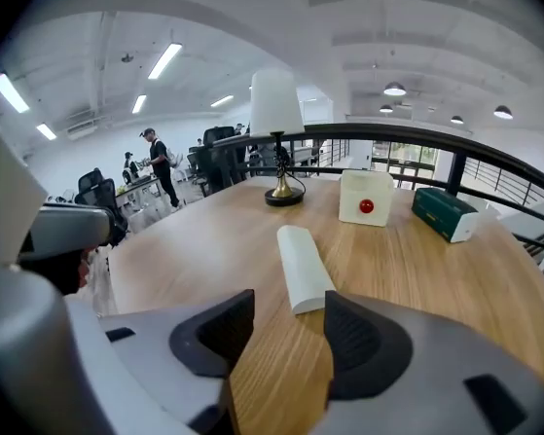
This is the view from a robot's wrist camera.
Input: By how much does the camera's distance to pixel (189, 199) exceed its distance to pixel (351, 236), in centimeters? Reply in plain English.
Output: The gap is 337.9cm.
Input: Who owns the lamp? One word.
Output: Unknown
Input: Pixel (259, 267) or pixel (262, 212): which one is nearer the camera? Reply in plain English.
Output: Pretty sure it's pixel (259, 267).
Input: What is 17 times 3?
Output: 17 times 3 is 51.
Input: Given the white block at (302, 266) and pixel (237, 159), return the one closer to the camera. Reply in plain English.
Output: The white block at (302, 266), by the look of it.
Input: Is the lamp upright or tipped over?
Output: Standing upright
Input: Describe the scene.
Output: A gripper is held over a light wooden table with a small lamp, a pale block-like piece and two boxes on it. Behind the table is a bright, open room with white walls, ceiling lights, black office chairs and a person in dark clothes.
